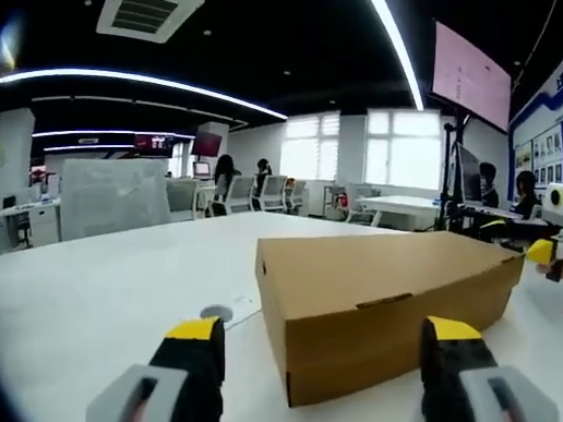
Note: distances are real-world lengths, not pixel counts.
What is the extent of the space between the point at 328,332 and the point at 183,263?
1.216ft

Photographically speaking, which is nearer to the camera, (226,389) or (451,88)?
(226,389)

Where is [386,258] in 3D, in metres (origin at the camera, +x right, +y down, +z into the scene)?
(0.095, 0.044, 0.191)

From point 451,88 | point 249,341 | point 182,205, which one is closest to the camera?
point 249,341

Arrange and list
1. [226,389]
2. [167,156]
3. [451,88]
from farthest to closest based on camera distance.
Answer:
[167,156] > [451,88] > [226,389]

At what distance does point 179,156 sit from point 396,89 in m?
5.029

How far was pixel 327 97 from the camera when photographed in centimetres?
429.5

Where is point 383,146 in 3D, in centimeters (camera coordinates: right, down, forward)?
(219.6, -144.9, 457.9)

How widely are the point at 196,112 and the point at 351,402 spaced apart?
5.722 meters

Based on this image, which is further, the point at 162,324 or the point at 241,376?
the point at 162,324

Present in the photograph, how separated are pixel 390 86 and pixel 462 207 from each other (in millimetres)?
3795

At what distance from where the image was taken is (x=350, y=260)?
18.9 centimetres

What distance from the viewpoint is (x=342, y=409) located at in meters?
0.119

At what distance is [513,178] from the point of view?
2.682 metres

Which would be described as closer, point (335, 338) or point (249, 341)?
point (335, 338)

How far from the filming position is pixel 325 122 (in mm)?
5194

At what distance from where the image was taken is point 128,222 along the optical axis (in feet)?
2.210

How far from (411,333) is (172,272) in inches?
14.67

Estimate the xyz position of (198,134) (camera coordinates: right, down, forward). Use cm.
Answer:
(-124.9, -110.7, 310.2)

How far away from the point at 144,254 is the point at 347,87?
4.424 metres

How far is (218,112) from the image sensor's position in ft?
16.623

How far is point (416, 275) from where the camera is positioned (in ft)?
0.489

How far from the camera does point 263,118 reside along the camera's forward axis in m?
5.524
